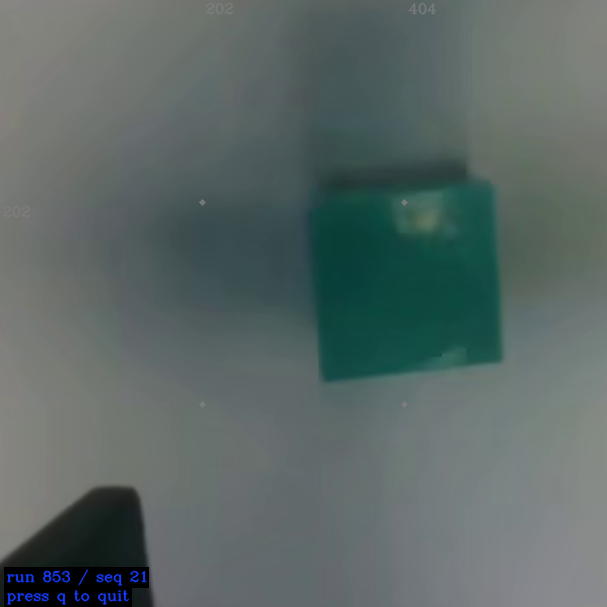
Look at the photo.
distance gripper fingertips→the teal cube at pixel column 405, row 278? 5.4 cm
